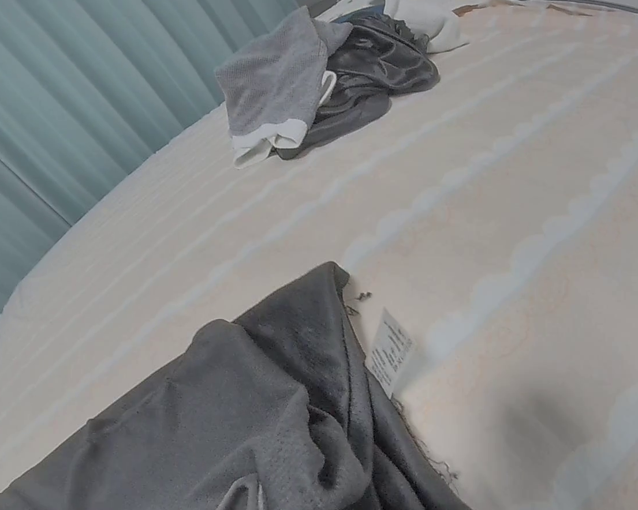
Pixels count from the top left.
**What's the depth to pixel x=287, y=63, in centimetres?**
I'd say 36.2 centimetres.

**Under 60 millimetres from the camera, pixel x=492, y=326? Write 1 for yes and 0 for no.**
0

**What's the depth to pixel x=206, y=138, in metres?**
It's 0.701 metres away.

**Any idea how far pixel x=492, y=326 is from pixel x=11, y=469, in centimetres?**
About 44.1 centimetres apart.

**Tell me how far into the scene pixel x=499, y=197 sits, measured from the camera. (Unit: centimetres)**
Somewhere near 17.4 centimetres.

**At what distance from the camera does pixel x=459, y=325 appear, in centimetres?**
Somewhere near 12.7 centimetres.

